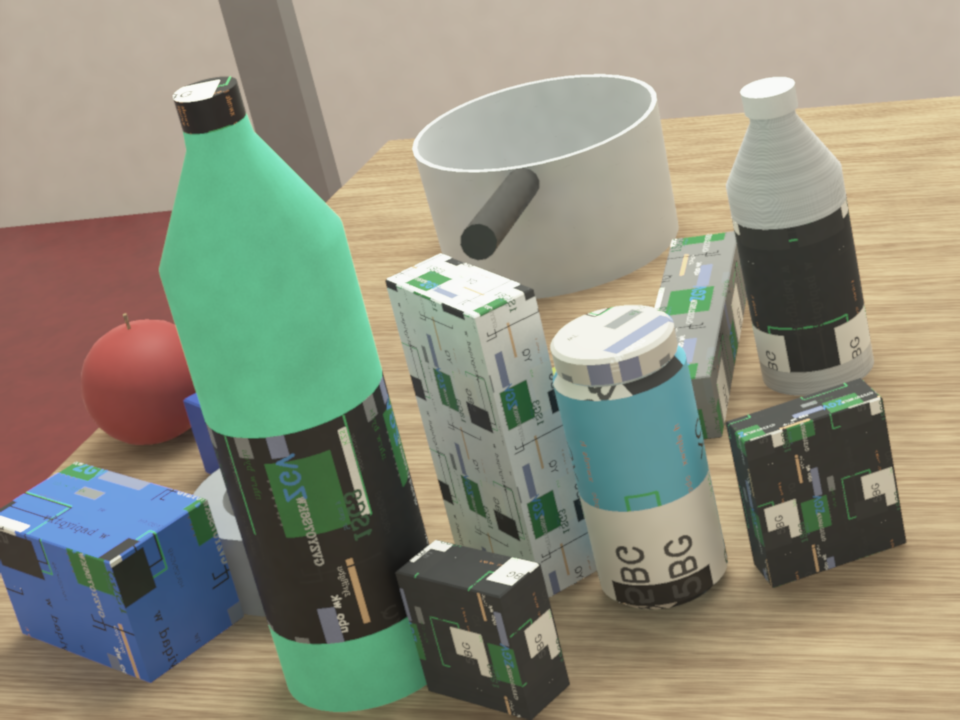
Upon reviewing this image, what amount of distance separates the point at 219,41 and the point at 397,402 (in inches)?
119.85

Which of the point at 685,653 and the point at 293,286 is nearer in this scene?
the point at 293,286

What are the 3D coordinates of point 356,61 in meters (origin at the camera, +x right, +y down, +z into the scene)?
(-0.235, -0.567, 4.289)

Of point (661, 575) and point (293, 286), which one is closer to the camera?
point (293, 286)

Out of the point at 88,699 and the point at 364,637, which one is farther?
the point at 88,699

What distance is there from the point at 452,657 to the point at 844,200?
0.37 m

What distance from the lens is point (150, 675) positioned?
117.2 cm

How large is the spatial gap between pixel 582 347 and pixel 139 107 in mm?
3503

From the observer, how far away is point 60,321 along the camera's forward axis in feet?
13.62

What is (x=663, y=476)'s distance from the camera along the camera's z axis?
1.09 metres

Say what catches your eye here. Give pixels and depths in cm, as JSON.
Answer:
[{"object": "box", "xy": [492, 415], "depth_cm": 112.0}]

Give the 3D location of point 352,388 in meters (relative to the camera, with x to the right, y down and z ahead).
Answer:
(-0.059, 0.013, 1.049)

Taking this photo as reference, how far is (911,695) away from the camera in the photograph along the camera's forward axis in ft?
3.33

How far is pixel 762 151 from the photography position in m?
1.25

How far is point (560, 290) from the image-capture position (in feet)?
4.93

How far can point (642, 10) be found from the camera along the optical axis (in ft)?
13.37

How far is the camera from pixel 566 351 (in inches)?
42.67

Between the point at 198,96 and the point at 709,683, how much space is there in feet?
1.18
